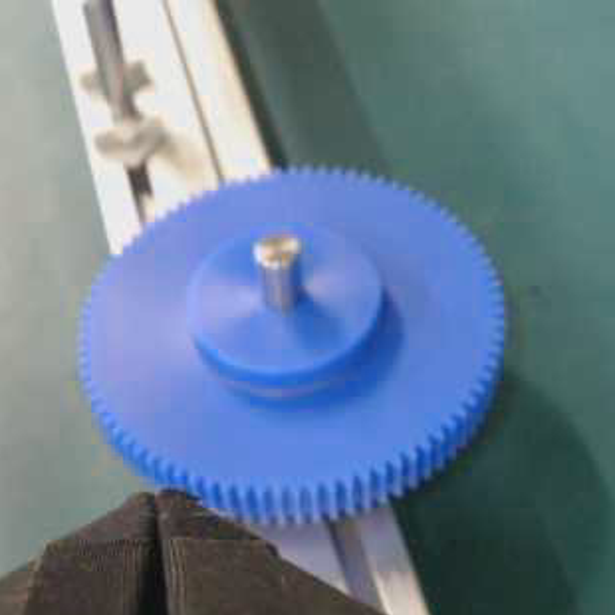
From the image, the width of the large gear is estimated at twelve centimetres.
The photo places the large gear at a depth of thirty-five centimetres.
